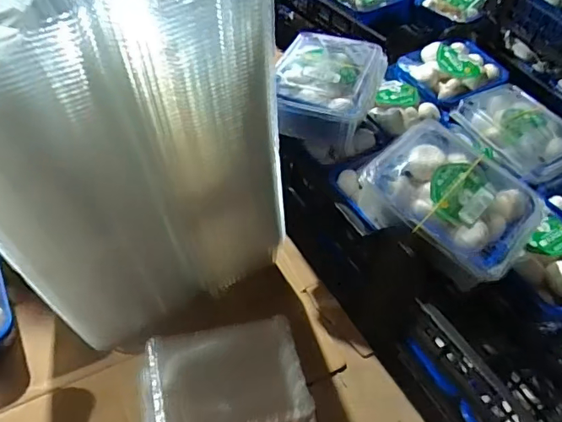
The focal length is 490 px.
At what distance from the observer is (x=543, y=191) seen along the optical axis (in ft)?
2.084

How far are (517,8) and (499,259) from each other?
1.651ft

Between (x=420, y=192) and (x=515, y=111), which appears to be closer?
(x=420, y=192)

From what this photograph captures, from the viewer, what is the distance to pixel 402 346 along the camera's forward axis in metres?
0.585

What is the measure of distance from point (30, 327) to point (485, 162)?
0.565 meters

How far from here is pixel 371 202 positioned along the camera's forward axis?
1.669ft

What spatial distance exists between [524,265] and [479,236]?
0.121 m

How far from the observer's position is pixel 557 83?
0.779 m

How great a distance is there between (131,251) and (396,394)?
35.4cm

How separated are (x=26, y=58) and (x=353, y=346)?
0.491 m

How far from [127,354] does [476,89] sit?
1.991 ft

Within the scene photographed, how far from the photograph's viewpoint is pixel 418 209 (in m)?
0.490

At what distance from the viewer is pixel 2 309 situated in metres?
0.558

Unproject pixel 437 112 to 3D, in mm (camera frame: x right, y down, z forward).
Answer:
(221, -139, 691)

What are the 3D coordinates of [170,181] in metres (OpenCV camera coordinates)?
(-0.100, -0.026, 0.440)

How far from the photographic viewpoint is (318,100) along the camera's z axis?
56.6cm

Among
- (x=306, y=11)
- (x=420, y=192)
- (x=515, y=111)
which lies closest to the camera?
(x=420, y=192)

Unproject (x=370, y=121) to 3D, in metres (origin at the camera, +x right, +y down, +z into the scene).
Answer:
(0.122, -0.122, 0.672)

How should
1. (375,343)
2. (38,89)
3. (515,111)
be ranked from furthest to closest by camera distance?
(515,111) > (375,343) > (38,89)

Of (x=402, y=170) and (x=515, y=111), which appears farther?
(x=515, y=111)

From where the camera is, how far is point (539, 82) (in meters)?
0.800

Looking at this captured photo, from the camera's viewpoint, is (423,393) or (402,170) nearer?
(402,170)

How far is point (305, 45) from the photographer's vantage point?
0.629m
